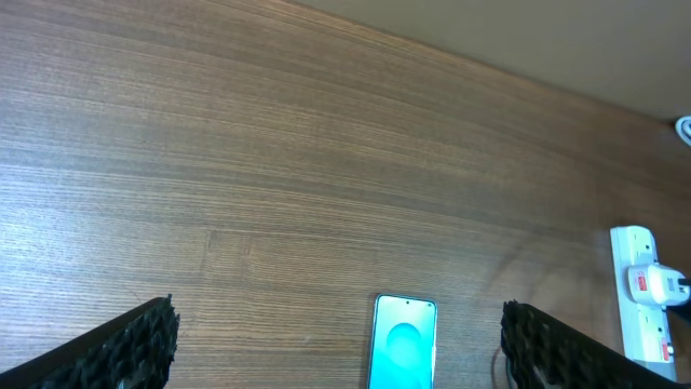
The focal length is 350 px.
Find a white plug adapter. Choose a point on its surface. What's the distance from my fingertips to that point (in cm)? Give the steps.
Where the fingertips would meet: pixel (342, 319), depth ≈ 9.5 cm
White plug adapter: pixel (655, 285), depth ≈ 42.9 cm
Ahead = object depth − fingertip depth = 42.9 − 9.5 = 33.4 cm
Right of the fingertips ≈ 38.5 cm
Down from the fingertips ≈ 7.8 cm
Straight-line distance = √(ahead² + right² + down²) = √(33.4² + 38.5² + 7.8²) = 51.6 cm
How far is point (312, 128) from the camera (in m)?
0.39
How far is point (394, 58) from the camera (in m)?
0.46
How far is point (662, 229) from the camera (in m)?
0.55
